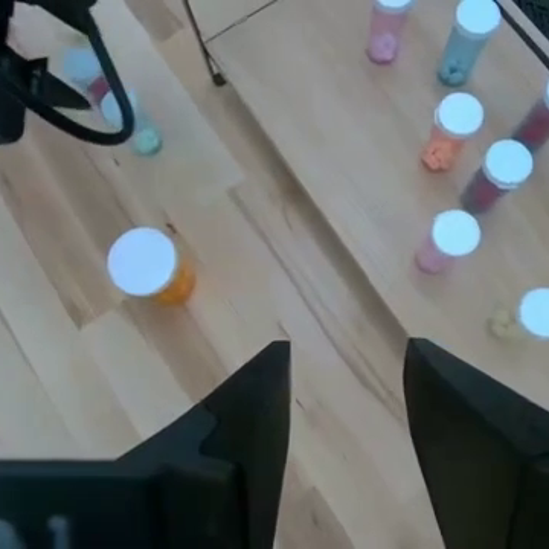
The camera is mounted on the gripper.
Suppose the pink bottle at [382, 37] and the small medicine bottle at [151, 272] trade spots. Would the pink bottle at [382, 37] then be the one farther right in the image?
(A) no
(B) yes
(A) no
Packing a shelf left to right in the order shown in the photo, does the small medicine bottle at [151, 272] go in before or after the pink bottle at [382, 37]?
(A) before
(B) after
(A) before
